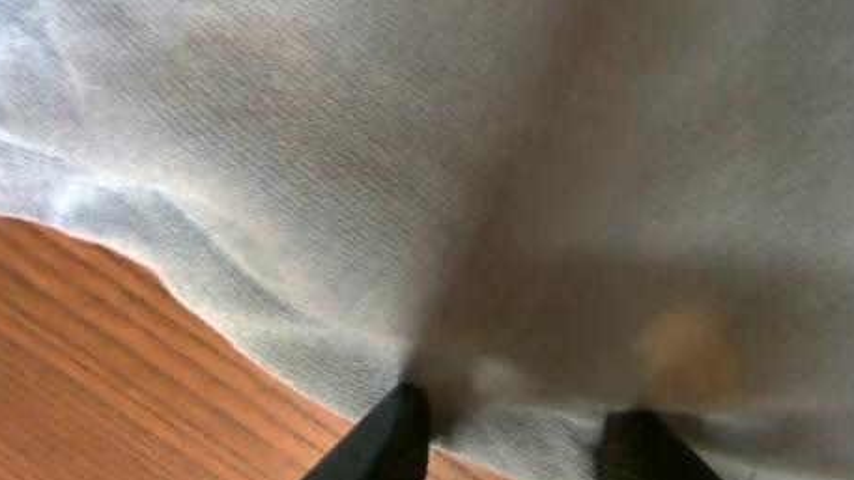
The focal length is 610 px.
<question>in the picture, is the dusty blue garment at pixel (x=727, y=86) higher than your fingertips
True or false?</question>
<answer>True</answer>
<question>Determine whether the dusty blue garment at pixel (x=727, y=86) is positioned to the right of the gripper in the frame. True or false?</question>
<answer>True</answer>
